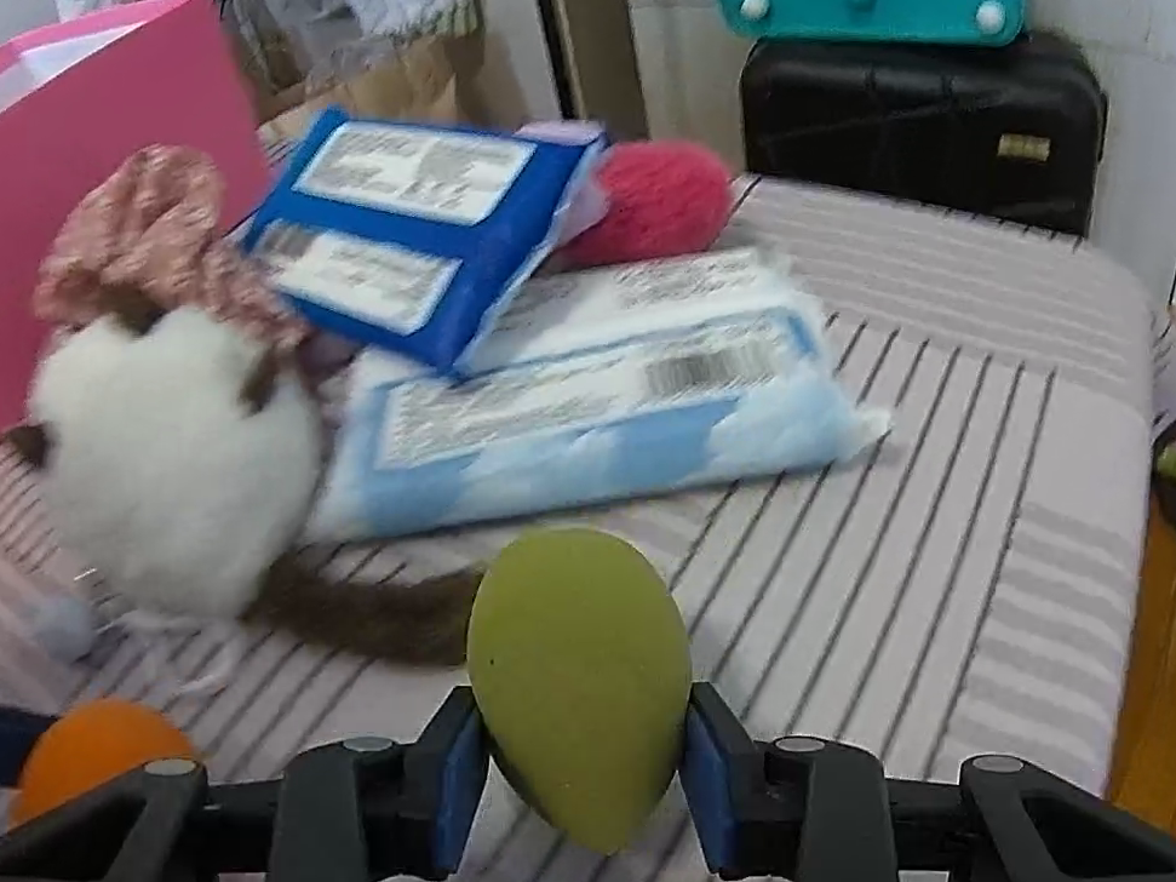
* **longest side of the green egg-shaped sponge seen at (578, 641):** 46 mm.
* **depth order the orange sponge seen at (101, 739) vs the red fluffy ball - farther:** The red fluffy ball.
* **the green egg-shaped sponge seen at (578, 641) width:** 33 mm.
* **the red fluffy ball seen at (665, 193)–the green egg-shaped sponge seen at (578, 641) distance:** 183 mm.
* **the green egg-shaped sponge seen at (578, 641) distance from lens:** 134 mm.
